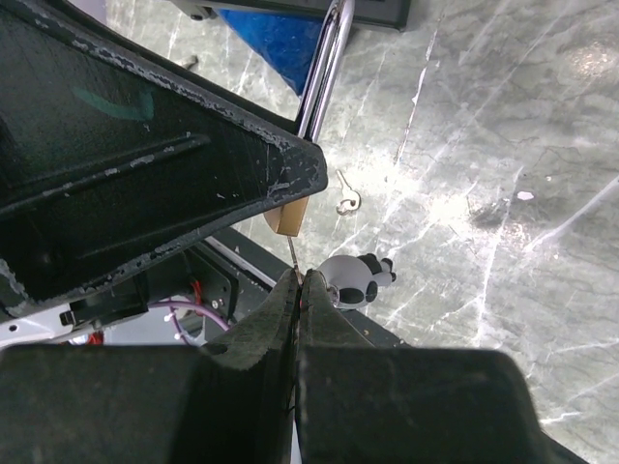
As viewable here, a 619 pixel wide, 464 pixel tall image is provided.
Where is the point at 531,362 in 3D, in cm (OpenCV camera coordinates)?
(13.2, 8.1, 23.1)

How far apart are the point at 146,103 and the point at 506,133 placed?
20.1 centimetres

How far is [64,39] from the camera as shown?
0.074 m

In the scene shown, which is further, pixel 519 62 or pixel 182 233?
pixel 519 62

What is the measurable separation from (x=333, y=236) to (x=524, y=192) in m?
0.150

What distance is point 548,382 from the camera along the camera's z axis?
227mm

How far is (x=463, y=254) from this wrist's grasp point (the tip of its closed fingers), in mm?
142

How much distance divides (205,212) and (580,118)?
19.7 cm

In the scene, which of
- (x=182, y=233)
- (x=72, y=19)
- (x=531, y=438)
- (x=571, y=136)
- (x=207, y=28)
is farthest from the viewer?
(x=207, y=28)

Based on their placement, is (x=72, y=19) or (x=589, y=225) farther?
(x=589, y=225)

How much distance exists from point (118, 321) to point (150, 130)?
0.373 m

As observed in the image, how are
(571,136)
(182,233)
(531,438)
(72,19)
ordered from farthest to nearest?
(571,136) > (182,233) > (72,19) > (531,438)

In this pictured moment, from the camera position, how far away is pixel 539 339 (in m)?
0.226

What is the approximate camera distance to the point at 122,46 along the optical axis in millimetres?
80

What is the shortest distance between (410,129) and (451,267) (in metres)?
0.098

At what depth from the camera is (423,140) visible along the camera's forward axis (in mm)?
254

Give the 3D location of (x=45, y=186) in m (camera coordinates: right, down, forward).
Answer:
(-0.060, -0.010, 0.084)

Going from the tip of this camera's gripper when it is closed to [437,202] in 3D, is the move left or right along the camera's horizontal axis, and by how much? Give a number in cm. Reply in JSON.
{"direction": "right", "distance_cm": 8.6}

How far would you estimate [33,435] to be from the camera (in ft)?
0.097

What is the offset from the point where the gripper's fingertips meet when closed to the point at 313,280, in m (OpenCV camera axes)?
(0.004, -0.001, -0.021)

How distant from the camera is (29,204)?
8.2 centimetres

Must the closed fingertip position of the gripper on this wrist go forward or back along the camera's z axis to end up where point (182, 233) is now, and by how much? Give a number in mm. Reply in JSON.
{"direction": "back", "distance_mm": 51}

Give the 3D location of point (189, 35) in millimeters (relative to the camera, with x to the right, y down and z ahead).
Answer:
(-138, -211, 408)

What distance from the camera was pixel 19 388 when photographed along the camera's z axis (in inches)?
1.25

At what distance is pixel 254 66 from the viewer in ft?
1.143
